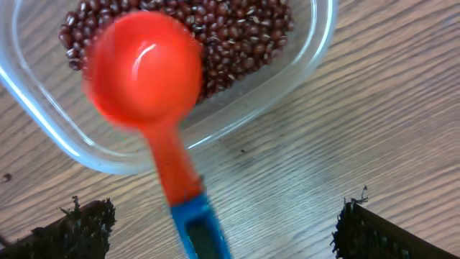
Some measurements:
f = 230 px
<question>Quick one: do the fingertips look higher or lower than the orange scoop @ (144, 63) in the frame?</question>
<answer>lower</answer>
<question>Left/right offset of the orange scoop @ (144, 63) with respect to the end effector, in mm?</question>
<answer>left by 45</answer>
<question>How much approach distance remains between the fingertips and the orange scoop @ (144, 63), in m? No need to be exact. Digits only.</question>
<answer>0.06</answer>
